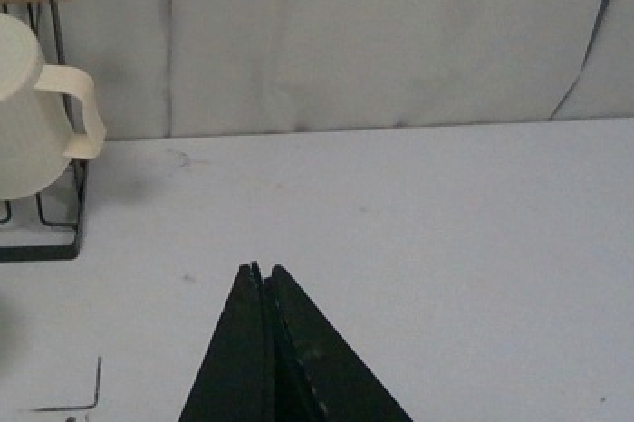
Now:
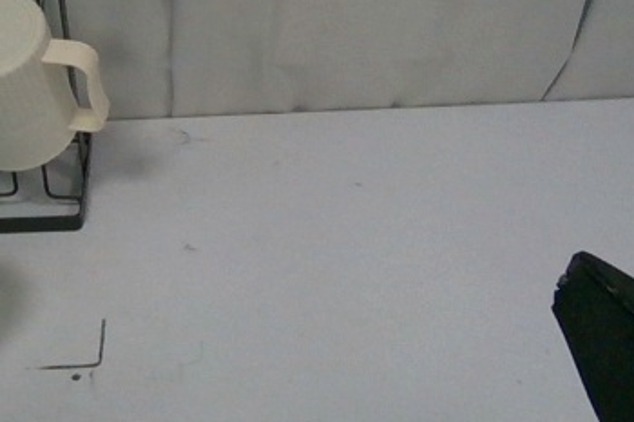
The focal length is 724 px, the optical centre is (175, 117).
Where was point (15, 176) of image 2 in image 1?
[8, 204]
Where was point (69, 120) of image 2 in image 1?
[64, 147]
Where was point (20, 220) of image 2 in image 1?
[14, 249]
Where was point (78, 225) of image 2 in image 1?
[74, 254]
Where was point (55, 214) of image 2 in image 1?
[50, 243]
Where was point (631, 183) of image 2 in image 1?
out of view
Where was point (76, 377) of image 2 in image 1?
[71, 420]
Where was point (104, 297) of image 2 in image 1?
[100, 333]
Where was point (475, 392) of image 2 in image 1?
out of view
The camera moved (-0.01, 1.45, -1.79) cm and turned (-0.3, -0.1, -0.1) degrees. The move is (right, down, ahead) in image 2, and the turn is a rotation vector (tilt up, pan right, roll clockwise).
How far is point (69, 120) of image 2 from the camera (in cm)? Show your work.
Match in image 1: (64, 147)
Lens distortion: small
With the camera's turn undone = (64, 147) rotated by (0.3, 0.1, 0.1) degrees = (65, 143)
Shift in y = 143 − 120 = 23 px
Pixels from centre = 143 − 117 = 26 px
Depth = (focal length × move down − pixels from centre × move ahead) ÷ shift = (724 × 1.45 − 26 × (-1.79)) ÷ 23 = (1049.8 − (-46.54)) ÷ 23 = 1096.34 ÷ 23 = 47.7 cm
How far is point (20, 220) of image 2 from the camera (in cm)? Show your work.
Match in image 1: (14, 249)
Lens distortion: small
With the camera's turn undone = (14, 249) rotated by (0.3, 0.1, 0.1) degrees = (15, 245)
Shift in y = 245 − 220 = 25 px
Pixels from centre = 245 − 117 = 128 px
Depth = (focal length × move down − pixels from centre × move ahead) ÷ shift = (724 × 1.45 − 128 × (-1.79)) ÷ 25 = (1049.8 − (-229.12)) ÷ 25 = 1278.92 ÷ 25 = 51.2 cm
